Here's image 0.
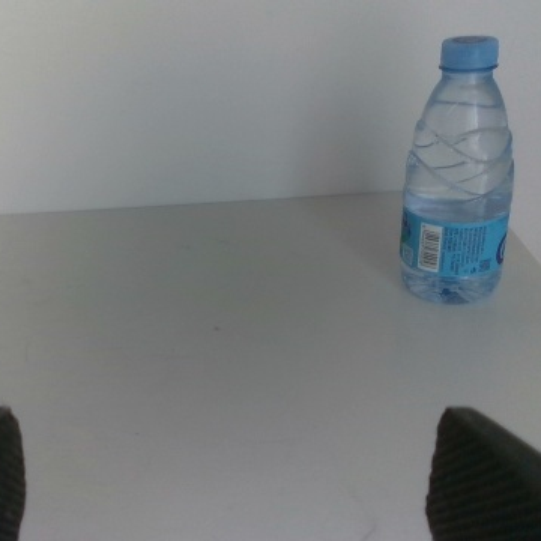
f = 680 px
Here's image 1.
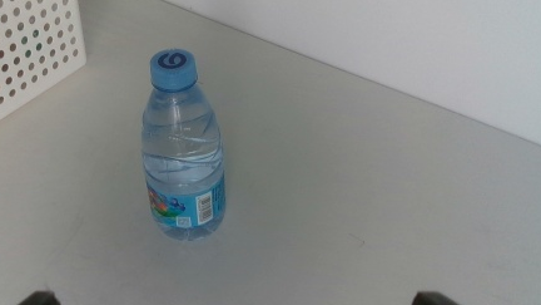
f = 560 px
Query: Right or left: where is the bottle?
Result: left
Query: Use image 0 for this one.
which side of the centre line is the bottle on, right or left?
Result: right
